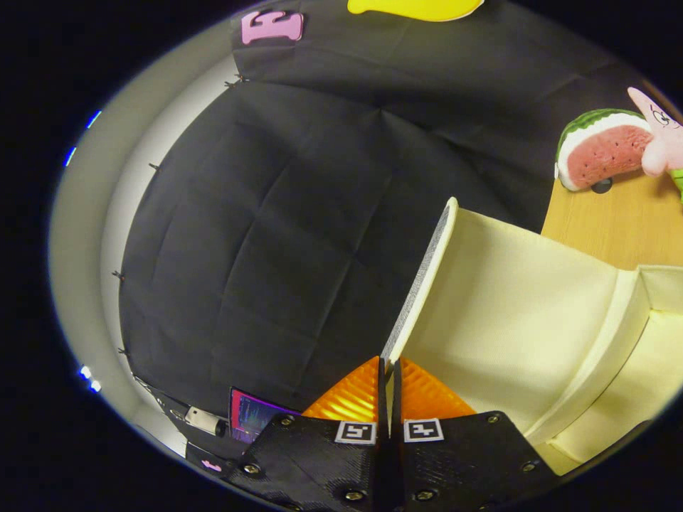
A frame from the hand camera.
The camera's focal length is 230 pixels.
- At what distance from the camera does the point at (553, 154) appear?
- 40.0 cm
- Let me know the depth of the point at (491, 158).
- 63.8 cm
- Tell me the distance from the camera to the point at (285, 289).
- 74.1 cm
- Estimate the distance between the camera and the point at (420, 201).
- 73.8 cm
- What's the z-distance of the point at (439, 344) from the camera?
- 15.5 cm
- Camera distance of the point at (235, 240)?
- 75.4 cm
